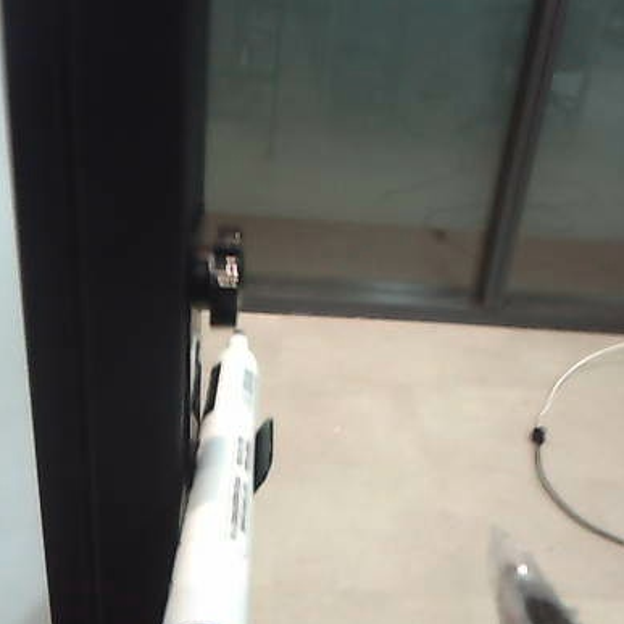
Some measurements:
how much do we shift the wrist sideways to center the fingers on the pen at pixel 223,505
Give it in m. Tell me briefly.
0.009 m to the left, roughly.
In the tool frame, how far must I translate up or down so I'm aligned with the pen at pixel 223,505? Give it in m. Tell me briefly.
It's 0.038 m down in the gripper's frame.
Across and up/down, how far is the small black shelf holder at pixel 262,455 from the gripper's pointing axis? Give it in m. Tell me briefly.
It's 0.004 m to the left and 0.052 m down.
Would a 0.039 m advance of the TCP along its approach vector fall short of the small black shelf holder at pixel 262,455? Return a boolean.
True
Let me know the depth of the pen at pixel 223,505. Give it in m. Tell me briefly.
Around 0.156 m.
